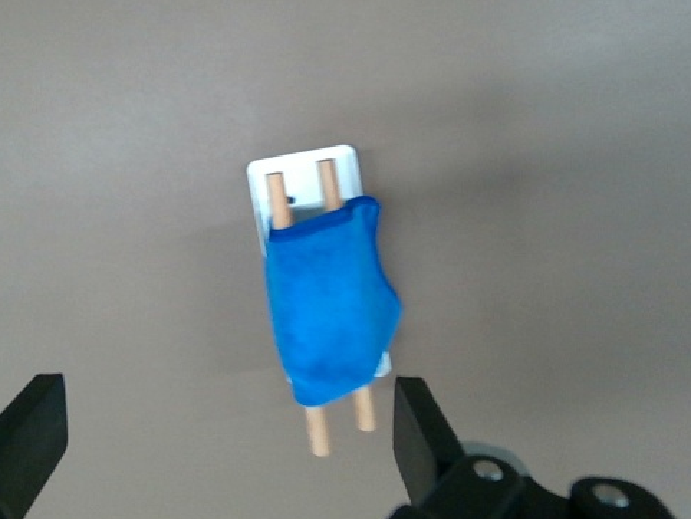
Find the distance between the towel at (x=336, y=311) and the camera. Answer in inches. 18 in
right shift needed to reach the towel? Reply YES or NO. YES
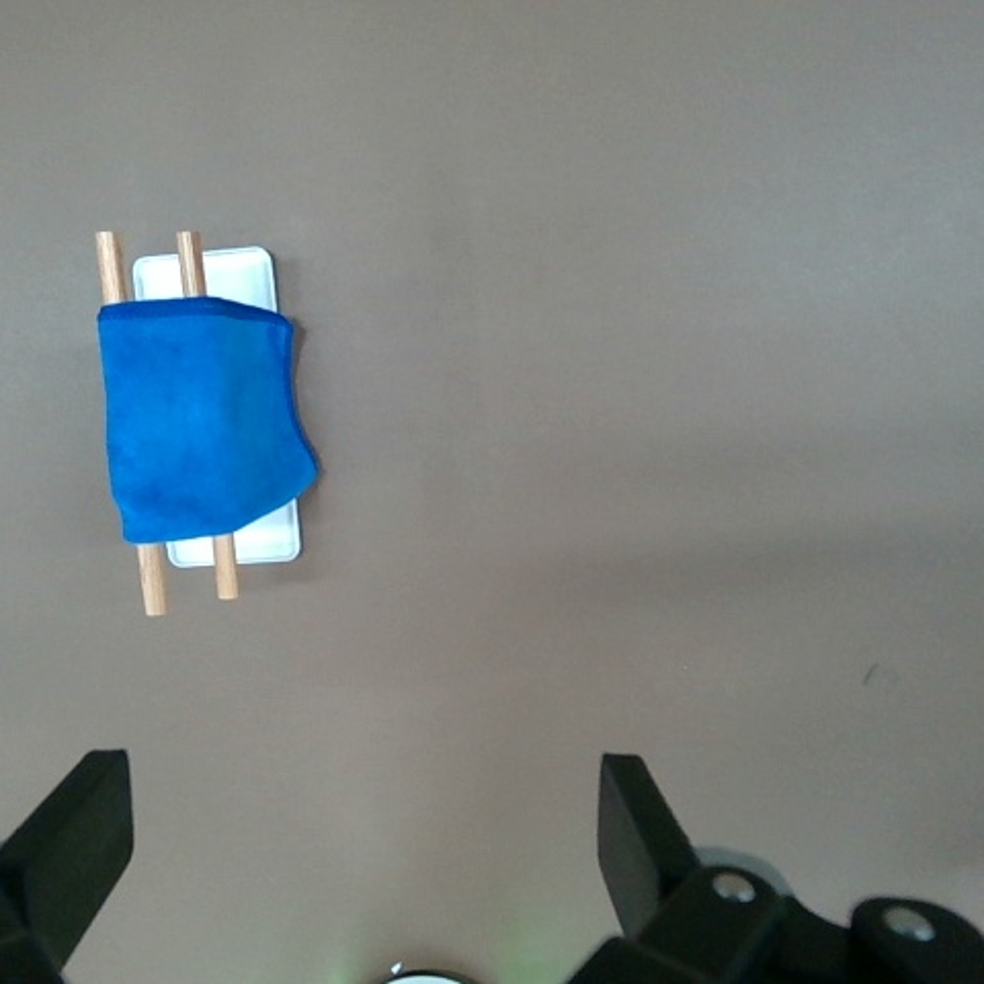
Find the distance between the towel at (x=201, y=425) and the camera. Answer in inches. 20 in
right shift needed to reach the towel? Reply YES or NO. NO
